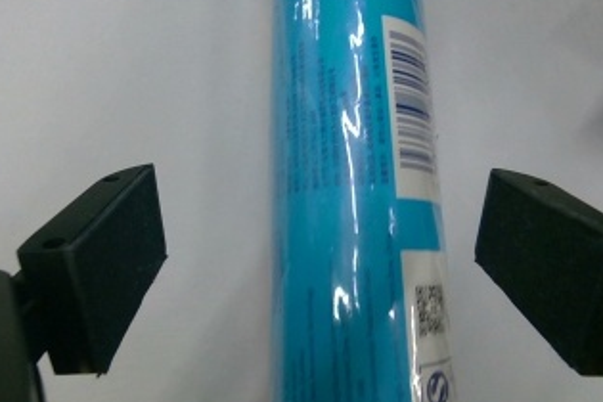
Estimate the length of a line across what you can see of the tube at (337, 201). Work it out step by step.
Actual span: about 5.2 cm
Edges: (274, 201), (439, 201)
Apparent span = 439 - 274 = 165 px
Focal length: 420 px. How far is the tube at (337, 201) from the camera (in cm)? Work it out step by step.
Distance from the camera = focal length * actual span / apparent span = 420 * 5.2 / 165 = 13.2 cm
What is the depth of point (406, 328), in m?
0.116
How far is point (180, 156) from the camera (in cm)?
18.4
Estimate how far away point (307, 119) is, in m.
0.131
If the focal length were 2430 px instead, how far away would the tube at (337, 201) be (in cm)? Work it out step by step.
Distance from the camera = focal length * actual span / apparent span = 2430 * 5.2 / 165 = 76.6 cm
